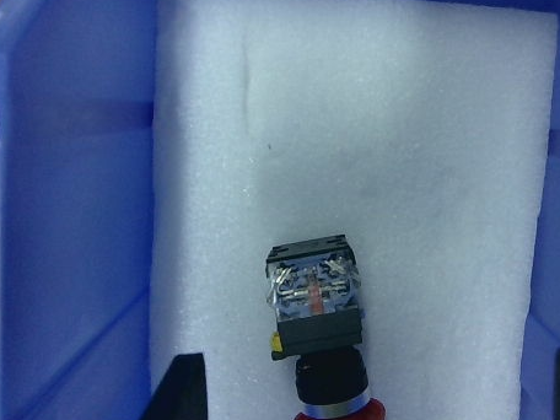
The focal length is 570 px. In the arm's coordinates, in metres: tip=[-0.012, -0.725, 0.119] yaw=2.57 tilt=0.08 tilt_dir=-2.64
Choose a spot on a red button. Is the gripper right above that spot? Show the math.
Red button: at (318, 335)
Spot straight below the gripper: (359, 305)
Error right in the picture ≈ -0.015 m
Error up in the picture ≈ -0.011 m
Picture right, in the arm's axes = (cos(yaw), sin(yaw)) = (cos(2.57), sin(2.57)) = (-0.841, 0.541)
Picture up, in the arm's axes = (-sin(yaw), cos(yaw)) = (-0.541, -0.841)
Move = error right × picture right + error up × picture up = -0.015 × (-0.841, 0.541) + (-0.011) × (-0.541, -0.841) = (0.019, 0.001) m
Goal = tip + move = (-0.012, -0.725) + (0.019, 0.001) = (0.007, -0.724) m
Distance to move = √(0.019² + 0.001²) = 0.019 m
Lined up (within 0.02 m)? 0.019 < 0.02, so yes
